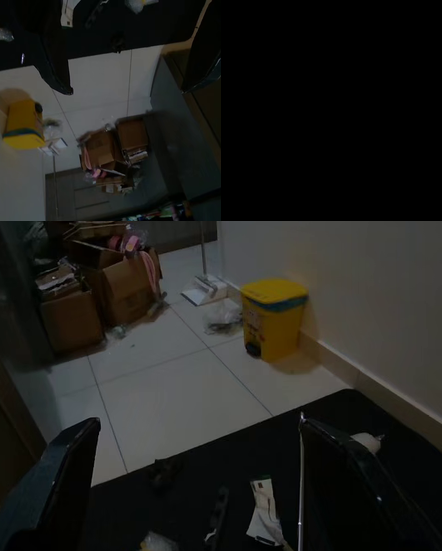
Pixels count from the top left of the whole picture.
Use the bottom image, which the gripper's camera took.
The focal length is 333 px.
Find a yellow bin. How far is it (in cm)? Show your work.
Position in the image: (273, 317)
Opposite edges: (243, 322), (302, 318)
Apparent size = √((302 − 243)² + (322 − 318)²) = 59 px
Physical size ≈ 23.6 cm
Distance from the camera = focal length × physical size / apparent size = 333 × 23.6 / 59 = 133.2 cm
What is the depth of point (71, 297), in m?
1.47
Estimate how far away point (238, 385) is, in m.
1.29
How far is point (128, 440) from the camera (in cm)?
114.8
